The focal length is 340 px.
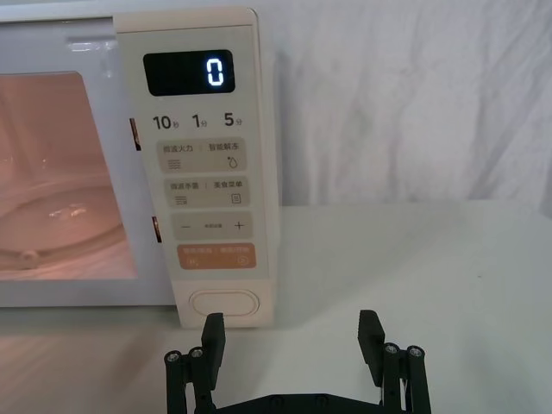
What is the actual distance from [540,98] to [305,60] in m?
0.377

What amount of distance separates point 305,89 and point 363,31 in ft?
0.374

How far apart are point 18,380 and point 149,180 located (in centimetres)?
19.8

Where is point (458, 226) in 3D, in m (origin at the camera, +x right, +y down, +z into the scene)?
(0.246, 0.023, 0.454)

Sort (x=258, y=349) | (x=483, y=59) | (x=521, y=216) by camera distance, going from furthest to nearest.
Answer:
(x=483, y=59) > (x=521, y=216) > (x=258, y=349)

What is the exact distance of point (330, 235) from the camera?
0.446 metres

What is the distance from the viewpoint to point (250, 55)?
195 millimetres

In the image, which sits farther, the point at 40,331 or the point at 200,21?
the point at 40,331

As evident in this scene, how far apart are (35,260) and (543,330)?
0.473 metres

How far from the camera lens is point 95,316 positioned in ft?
1.064

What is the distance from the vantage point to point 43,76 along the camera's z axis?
0.222 meters

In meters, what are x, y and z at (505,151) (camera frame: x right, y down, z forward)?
(0.390, -0.098, 0.570)

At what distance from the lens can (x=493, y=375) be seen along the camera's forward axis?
0.841 feet

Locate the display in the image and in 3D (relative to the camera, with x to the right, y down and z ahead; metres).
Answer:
(190, 72), at (-0.050, -0.081, 0.199)

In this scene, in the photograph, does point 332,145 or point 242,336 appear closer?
point 242,336

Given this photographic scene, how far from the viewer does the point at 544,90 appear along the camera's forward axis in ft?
1.722

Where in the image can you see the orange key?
[216,257]

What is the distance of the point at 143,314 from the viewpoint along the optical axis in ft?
1.067

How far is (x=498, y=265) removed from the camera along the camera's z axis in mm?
376

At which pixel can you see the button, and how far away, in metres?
(224, 303), 0.278 metres
